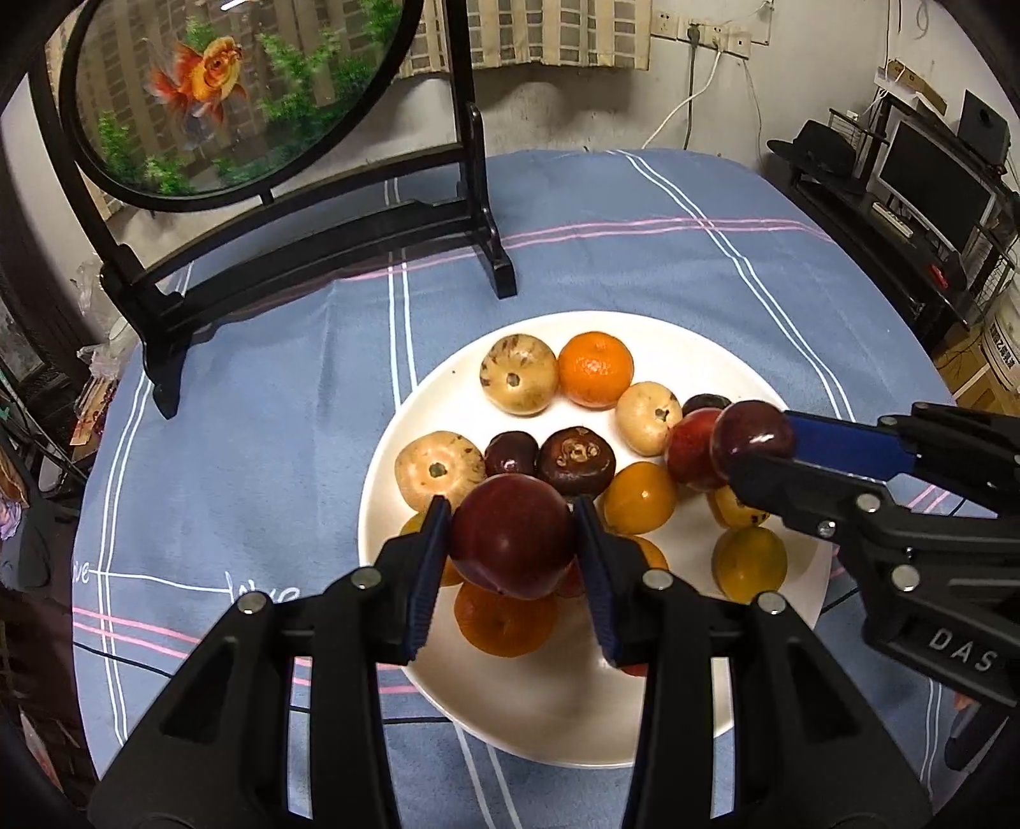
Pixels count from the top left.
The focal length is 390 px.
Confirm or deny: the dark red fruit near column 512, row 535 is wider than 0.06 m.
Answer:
nope
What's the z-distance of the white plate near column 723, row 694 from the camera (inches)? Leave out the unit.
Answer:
5.0
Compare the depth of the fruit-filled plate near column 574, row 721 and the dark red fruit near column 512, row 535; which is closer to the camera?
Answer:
dark red fruit
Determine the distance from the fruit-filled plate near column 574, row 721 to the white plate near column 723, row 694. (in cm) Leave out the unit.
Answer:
7.3
